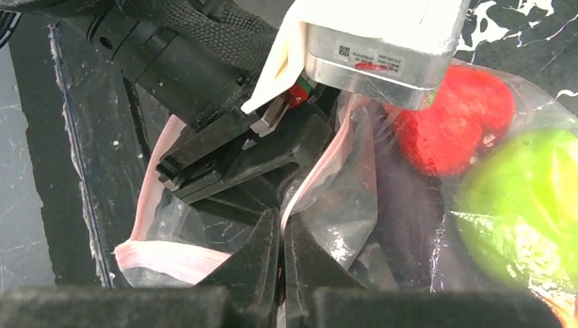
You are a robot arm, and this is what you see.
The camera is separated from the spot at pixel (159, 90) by 17 cm.
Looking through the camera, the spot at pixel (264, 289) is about 8 cm away.
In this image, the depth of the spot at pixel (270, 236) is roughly 11 cm.
